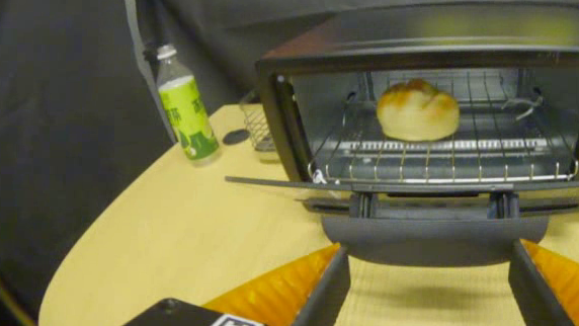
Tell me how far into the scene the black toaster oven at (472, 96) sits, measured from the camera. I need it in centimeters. Around 39.4 centimeters.
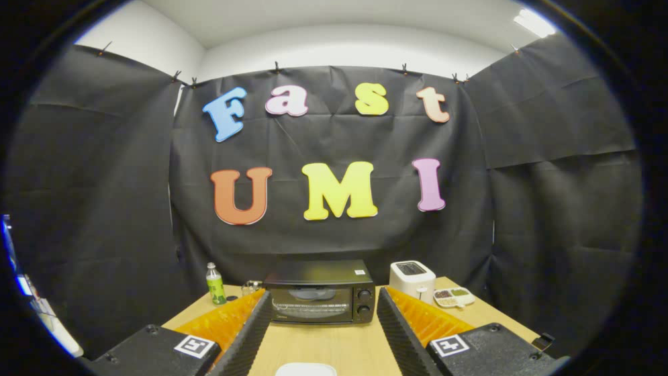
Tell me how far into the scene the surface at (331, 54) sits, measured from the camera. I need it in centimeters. Around 125.9 centimeters.
